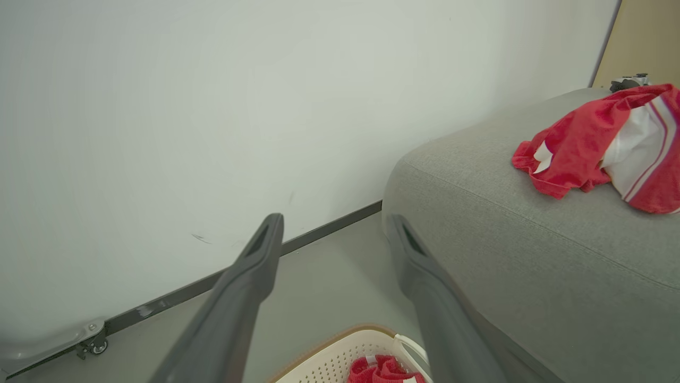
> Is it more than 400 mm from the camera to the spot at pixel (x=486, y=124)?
yes
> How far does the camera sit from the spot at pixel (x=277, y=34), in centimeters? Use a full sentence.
The spot at pixel (x=277, y=34) lies at roughly 57.3 cm from the camera.
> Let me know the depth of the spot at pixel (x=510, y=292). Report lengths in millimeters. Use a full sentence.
The estimated depth of the spot at pixel (x=510, y=292) from the camera is 421 mm.
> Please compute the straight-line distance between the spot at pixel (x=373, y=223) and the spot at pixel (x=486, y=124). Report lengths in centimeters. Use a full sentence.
The Euclidean distance from the spot at pixel (x=373, y=223) to the spot at pixel (x=486, y=124) measures 48.1 cm.
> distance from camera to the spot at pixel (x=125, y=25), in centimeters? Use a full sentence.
From the lens, the spot at pixel (x=125, y=25) is about 44.5 cm away.
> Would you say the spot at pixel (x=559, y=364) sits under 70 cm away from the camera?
yes
